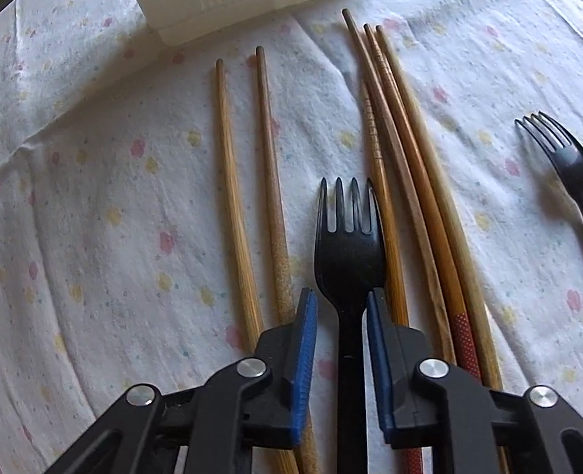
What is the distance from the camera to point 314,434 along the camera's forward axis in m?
0.126

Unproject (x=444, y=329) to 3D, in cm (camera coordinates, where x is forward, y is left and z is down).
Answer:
(12.7, -5.8, 3.7)

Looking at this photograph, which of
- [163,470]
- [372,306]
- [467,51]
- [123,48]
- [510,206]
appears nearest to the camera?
[163,470]

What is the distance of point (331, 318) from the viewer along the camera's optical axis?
0.132 metres

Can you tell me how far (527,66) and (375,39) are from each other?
91 mm

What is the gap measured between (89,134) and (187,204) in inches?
3.04

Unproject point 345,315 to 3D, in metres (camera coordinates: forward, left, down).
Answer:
(0.126, -0.019, 0.028)

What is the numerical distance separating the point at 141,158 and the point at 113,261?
1.95 inches

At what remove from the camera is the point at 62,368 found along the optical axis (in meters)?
0.140

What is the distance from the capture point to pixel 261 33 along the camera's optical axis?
0.556 ft

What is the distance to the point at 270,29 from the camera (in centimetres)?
17.0

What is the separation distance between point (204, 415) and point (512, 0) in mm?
271

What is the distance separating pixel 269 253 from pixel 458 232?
0.076 m

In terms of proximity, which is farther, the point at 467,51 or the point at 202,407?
the point at 467,51

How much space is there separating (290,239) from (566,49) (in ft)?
0.688

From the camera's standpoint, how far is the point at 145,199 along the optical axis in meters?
0.154

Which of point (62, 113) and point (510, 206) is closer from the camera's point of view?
point (510, 206)

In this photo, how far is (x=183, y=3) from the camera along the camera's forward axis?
0.147m

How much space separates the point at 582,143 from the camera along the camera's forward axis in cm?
14.0

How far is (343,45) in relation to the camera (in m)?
0.163

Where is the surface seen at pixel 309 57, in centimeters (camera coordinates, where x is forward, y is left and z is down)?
(16.3, -0.7, -8.9)

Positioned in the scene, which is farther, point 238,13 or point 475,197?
point 238,13

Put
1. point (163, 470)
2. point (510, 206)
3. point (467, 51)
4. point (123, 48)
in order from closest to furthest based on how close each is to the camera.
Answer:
point (163, 470) < point (510, 206) < point (467, 51) < point (123, 48)
